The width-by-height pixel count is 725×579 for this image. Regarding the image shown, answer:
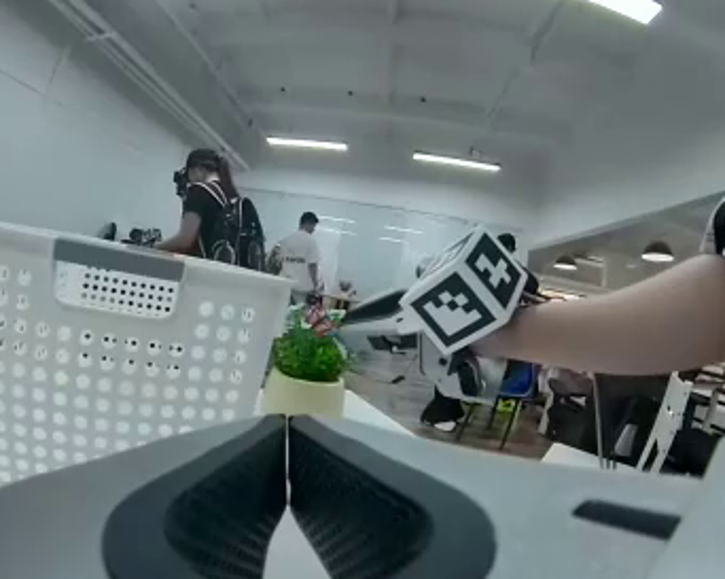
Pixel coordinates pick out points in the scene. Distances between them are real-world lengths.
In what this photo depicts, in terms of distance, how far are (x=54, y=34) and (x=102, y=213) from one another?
1968 mm

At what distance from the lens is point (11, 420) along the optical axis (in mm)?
128

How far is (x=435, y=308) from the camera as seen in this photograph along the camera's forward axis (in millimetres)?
270

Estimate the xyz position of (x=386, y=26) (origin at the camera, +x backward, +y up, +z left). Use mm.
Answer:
(-2833, 2767, -393)

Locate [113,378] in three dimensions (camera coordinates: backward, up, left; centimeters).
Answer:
(-16.8, -6.3, 16.0)

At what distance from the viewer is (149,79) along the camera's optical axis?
2474mm

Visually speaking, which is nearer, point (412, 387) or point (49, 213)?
point (49, 213)

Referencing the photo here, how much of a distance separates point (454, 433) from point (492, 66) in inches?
155.63

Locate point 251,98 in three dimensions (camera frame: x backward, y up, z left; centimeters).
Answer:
(-439.0, 308.8, 168.1)

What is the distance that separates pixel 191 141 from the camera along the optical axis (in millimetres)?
4112

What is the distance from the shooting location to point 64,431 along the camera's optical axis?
15.2 centimetres

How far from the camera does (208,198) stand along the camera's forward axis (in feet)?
4.312

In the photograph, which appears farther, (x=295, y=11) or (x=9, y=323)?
(x=295, y=11)

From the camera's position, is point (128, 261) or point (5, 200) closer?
point (128, 261)

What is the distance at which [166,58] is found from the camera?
9.267ft

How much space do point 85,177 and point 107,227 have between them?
26.95 inches

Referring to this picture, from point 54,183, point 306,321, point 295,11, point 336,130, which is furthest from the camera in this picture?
point 336,130

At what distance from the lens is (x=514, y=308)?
26.2 centimetres

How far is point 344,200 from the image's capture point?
17.323ft

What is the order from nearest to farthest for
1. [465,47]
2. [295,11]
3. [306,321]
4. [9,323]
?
[9,323] < [306,321] < [295,11] < [465,47]

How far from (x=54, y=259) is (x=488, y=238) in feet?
1.067

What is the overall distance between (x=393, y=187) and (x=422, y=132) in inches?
40.55

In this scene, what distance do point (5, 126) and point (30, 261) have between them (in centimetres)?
316.5
